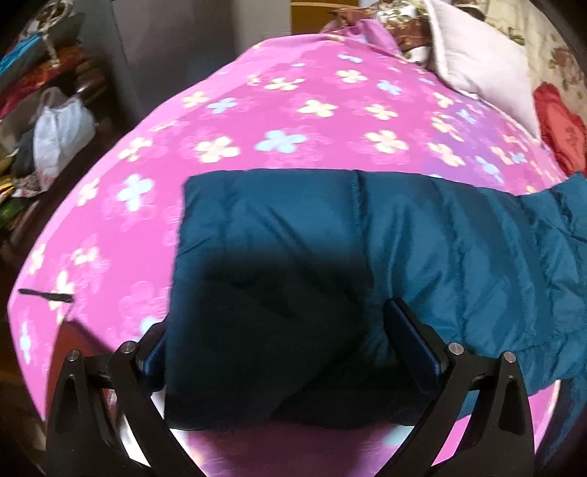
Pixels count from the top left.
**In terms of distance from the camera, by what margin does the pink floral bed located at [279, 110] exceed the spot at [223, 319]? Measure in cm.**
By about 11.1 cm.

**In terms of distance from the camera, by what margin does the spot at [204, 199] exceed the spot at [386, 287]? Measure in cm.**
By about 2.1 cm.

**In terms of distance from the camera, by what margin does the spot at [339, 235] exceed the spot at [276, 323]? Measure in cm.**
By about 2.1 cm.

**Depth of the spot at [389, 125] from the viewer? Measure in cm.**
Looks like 19.2 cm.

